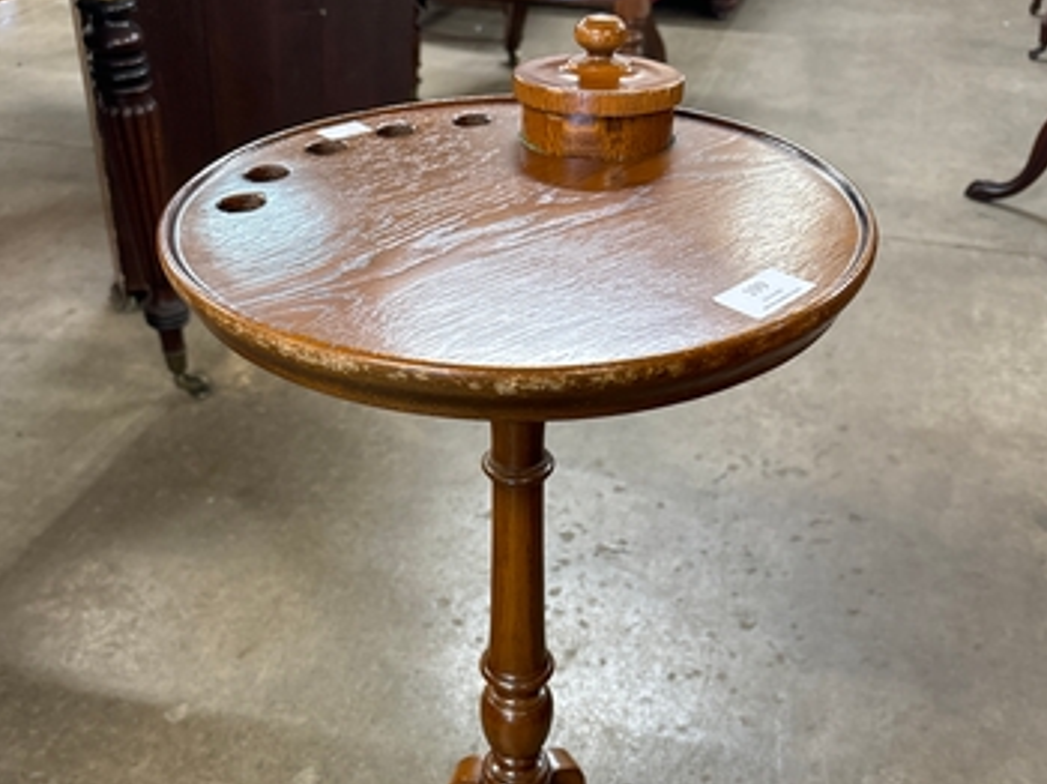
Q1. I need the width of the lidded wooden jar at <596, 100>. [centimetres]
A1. Approx. 10.1 centimetres

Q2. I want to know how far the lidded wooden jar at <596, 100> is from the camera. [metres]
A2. Approx. 1.102 metres

